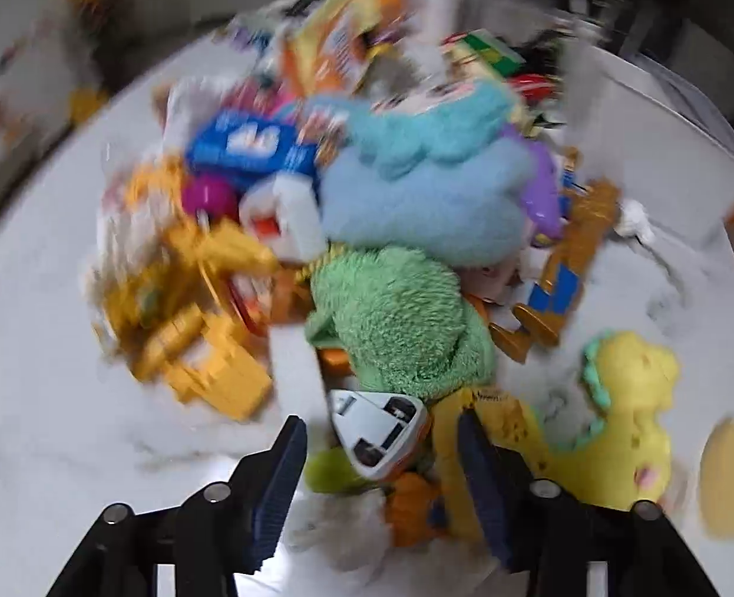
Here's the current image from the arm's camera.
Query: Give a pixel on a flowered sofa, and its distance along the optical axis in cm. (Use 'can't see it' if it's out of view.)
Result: can't see it
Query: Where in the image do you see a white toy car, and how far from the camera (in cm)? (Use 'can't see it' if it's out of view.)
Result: 379,426, 12 cm
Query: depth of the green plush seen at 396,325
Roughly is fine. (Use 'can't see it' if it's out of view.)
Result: about 12 cm
